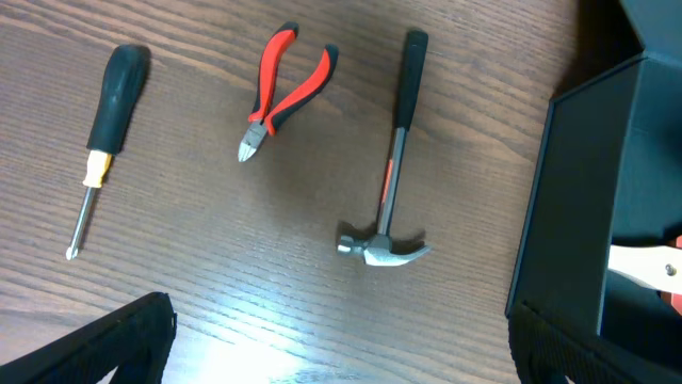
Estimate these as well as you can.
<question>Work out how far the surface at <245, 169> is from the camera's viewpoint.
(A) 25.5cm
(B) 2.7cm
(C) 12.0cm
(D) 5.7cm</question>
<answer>(A)</answer>
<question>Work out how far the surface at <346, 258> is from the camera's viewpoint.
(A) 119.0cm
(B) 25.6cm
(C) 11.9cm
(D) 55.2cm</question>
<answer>(B)</answer>
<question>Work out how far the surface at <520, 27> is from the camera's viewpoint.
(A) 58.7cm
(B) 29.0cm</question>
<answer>(B)</answer>
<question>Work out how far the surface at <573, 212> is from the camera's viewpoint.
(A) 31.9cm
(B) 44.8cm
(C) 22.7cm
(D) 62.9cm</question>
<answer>(C)</answer>
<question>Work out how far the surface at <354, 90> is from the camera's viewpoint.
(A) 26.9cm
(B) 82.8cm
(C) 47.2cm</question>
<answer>(A)</answer>
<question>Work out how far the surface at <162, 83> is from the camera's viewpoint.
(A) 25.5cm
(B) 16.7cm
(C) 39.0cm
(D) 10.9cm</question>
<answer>(A)</answer>
